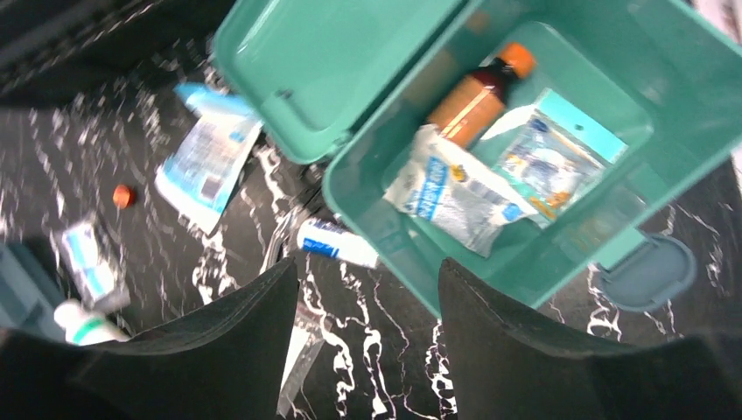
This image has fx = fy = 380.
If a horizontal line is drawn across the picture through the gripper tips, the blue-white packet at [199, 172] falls above it.
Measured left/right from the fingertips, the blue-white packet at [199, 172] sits 0.179 meters to the left.
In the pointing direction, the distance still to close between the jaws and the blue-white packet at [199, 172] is 0.215 meters.
